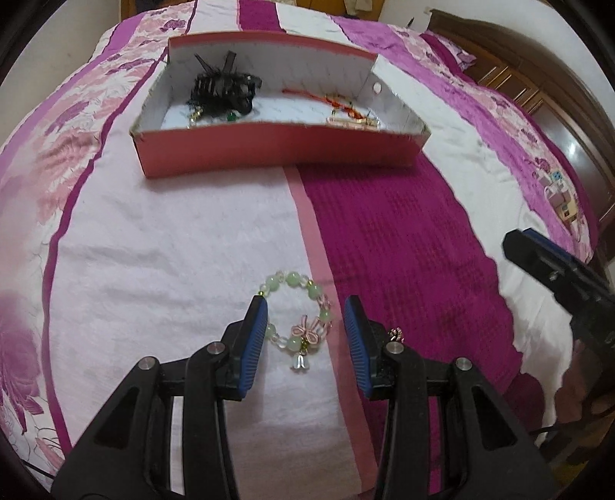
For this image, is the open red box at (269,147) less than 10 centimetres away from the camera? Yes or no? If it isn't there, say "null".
no

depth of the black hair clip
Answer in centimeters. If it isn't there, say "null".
It's about 18.9 centimetres away.

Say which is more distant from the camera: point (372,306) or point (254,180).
Probably point (254,180).

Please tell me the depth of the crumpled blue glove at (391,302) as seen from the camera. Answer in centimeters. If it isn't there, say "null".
null

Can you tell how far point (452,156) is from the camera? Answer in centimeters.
Around 26.5 centimetres.

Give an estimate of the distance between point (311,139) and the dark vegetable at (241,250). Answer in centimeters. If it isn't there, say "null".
null

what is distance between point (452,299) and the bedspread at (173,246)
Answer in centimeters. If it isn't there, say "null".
~20.3 centimetres

